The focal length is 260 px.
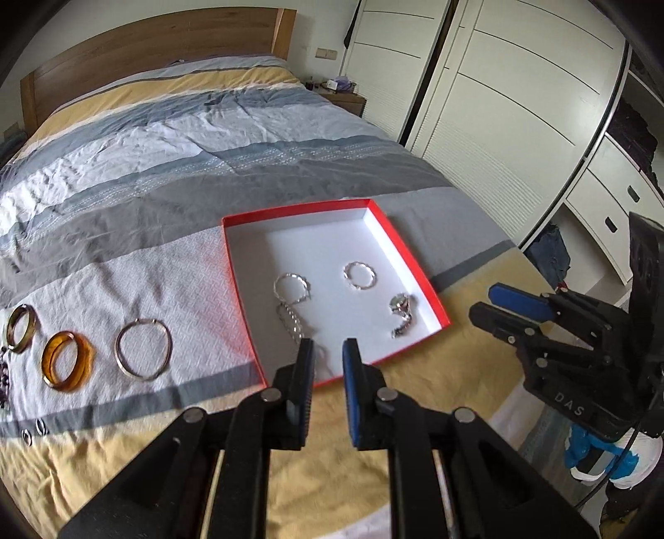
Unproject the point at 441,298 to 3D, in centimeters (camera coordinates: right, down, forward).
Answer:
(15.0, 2.5, 31.5)

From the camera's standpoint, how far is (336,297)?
289 millimetres

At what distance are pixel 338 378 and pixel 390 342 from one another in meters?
0.080

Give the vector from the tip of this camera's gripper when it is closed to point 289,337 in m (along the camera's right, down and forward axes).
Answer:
(-0.039, 0.023, 0.116)

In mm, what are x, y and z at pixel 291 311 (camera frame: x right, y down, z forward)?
(-39, 34, 264)

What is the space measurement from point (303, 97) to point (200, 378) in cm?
103.0

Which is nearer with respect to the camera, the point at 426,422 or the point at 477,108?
the point at 426,422

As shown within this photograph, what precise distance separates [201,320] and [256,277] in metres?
0.078

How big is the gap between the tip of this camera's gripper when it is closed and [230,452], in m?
0.084

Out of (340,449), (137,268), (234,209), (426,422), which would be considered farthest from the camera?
(234,209)

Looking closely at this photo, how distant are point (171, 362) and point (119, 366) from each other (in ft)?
0.210

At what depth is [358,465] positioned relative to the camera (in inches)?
7.21

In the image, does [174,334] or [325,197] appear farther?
[325,197]

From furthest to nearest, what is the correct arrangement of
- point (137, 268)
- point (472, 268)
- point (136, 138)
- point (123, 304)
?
point (136, 138)
point (472, 268)
point (137, 268)
point (123, 304)

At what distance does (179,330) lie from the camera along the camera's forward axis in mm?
224

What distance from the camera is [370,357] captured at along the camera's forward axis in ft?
0.834

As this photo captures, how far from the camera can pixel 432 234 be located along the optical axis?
39.3 centimetres

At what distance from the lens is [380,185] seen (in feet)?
1.499

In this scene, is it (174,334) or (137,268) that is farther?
(137,268)

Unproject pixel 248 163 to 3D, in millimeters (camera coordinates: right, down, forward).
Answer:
(-150, -216, 426)

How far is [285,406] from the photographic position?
0.248 ft

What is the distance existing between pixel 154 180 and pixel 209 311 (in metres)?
0.312

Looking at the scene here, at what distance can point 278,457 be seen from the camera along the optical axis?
176mm

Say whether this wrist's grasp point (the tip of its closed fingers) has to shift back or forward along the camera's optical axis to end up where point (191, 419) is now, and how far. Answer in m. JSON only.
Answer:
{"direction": "back", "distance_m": 0.069}

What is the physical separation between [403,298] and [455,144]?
1186 mm

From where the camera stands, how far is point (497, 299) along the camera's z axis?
170mm

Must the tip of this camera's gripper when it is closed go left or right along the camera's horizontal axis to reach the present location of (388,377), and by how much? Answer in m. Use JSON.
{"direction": "right", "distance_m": 0.061}
